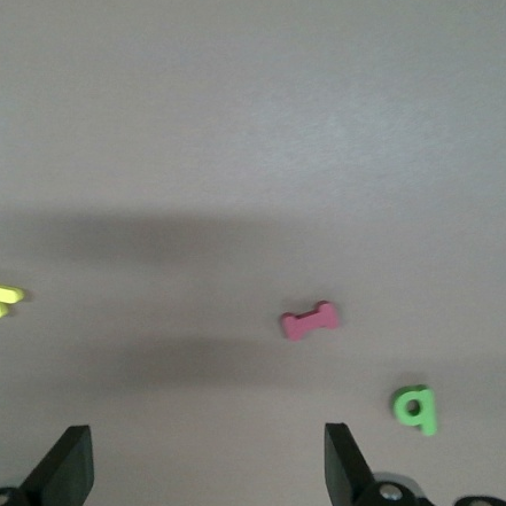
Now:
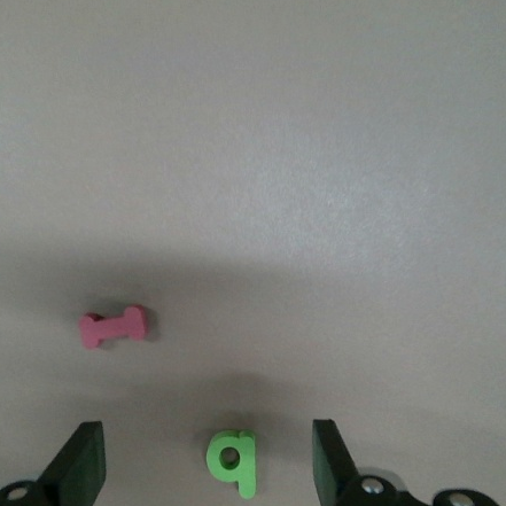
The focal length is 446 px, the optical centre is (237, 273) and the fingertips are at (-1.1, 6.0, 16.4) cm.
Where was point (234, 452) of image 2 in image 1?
[415, 402]
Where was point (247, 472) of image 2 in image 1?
[428, 416]
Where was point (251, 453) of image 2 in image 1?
[431, 402]
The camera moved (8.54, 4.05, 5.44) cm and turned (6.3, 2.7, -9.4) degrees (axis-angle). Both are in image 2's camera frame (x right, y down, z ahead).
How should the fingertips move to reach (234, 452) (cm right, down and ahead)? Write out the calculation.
Same point in image 1: (415, 402)
Lens distortion: small
With the camera's turn undone = (415, 402) rotated by (-6.3, -2.7, 9.4) degrees = (370, 481)
Parallax in x = 370 - 234 = 136 px
Pixels from centre = 370 - 237 = 133 px
Depth = (focal length × move right - pixels from centre × move ahead) / parallax = (446 × 8.54 - 133 × 5.44) / 136 = (3808.84 - 723.52) / 136 = 3085.32 / 136 = 22.7 cm
Right of the camera = (x - centre x) × depth / focal length = (234 - 237) × 22.7 / 446 = -0.2 cm
Down from the camera = (y - centre y) × depth / focal length = (452 - 273) × 22.7 / 446 = 9.1 cm
From the fingertips = (right, down, depth) - fingertips = (-0.2, 9.1, 22.7) - (-1.1, 6.0, 16.4) = (0.9, 3.1, 6.3) cm
Between the fingers? no
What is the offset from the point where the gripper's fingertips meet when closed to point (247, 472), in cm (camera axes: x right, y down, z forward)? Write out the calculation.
Same point in image 1: (428, 416)
Lens distortion: small
With the camera's turn undone = (428, 416) rotated by (-6.3, -2.7, 9.4) degrees = (381, 498)
Parallax in x = 381 - 247 = 134 px
Pixels from centre = 381 - 237 = 144 px
Depth = (focal length × move right - pixels from centre × move ahead) / parallax = (446 × 8.54 - 144 × 5.44) / 134 = (3808.84 - 783.36) / 134 = 3025.48 / 134 = 22.6 cm
Right of the camera = (x - centre x) × depth / focal length = (247 - 237) × 22.6 / 446 = 0.5 cm
Down from the camera = (y - centre y) × depth / focal length = (472 - 273) × 22.6 / 446 = 10.1 cm
From the fingertips = (right, down, depth) - fingertips = (0.5, 10.1, 22.6) - (-1.1, 6.0, 16.4) = (1.6, 4.1, 6.2) cm
Between the fingers? no
